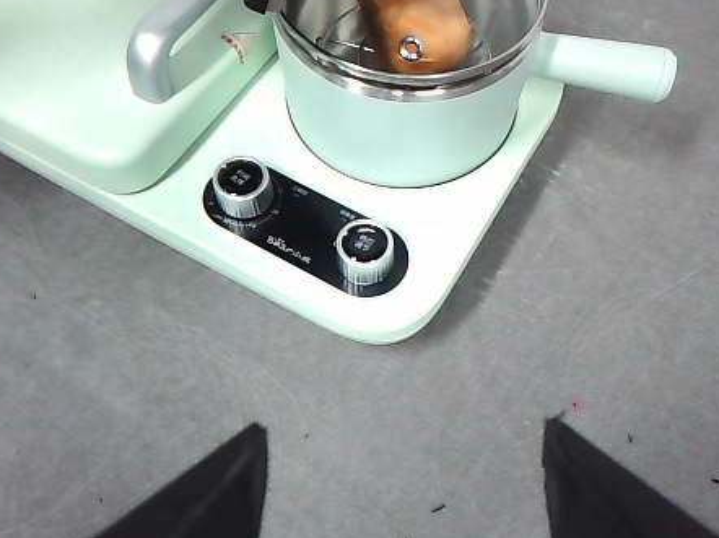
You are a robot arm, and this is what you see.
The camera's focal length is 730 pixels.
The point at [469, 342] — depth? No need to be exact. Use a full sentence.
The depth of the point at [469, 342] is 46 cm.
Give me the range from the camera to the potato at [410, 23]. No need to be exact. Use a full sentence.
The picture puts the potato at [410, 23] at a depth of 41 cm.
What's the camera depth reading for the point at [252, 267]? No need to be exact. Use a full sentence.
Looking through the camera, the point at [252, 267] is about 43 cm away.
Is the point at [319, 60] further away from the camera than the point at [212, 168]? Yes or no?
no
